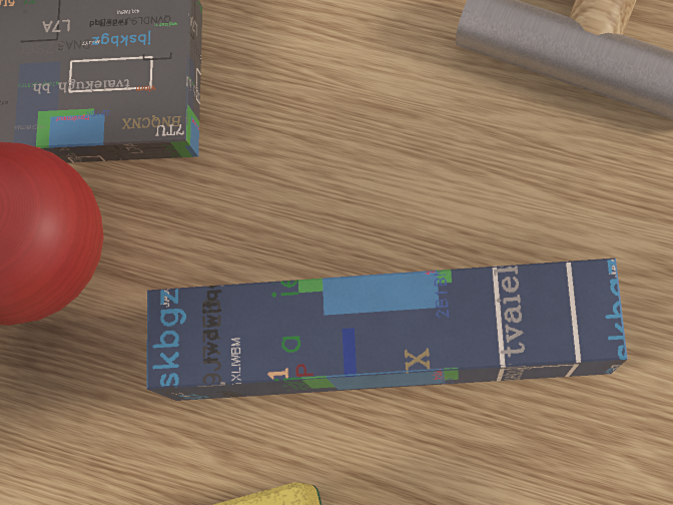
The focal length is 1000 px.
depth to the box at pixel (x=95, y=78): 448 mm
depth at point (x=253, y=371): 384 mm
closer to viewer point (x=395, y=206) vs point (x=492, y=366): Point (x=492, y=366)
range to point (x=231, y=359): 387 mm
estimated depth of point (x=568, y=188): 432 mm
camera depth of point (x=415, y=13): 462 mm
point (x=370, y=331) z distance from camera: 383 mm
